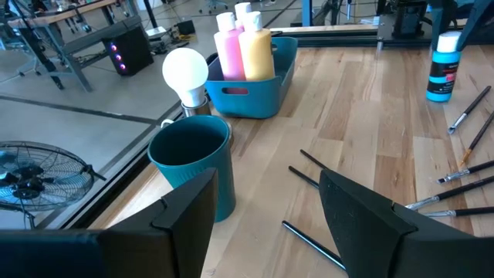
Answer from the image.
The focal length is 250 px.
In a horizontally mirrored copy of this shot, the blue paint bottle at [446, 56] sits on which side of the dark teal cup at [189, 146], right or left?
left
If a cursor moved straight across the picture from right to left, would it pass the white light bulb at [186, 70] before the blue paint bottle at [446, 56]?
no
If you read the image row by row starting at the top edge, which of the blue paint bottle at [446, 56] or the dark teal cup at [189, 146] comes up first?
the blue paint bottle
